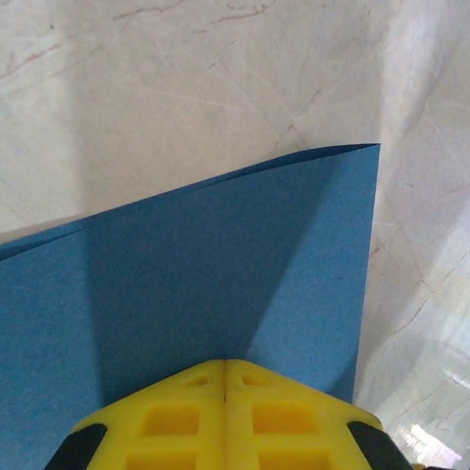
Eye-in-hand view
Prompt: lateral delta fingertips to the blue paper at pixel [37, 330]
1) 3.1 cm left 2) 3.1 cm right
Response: 1

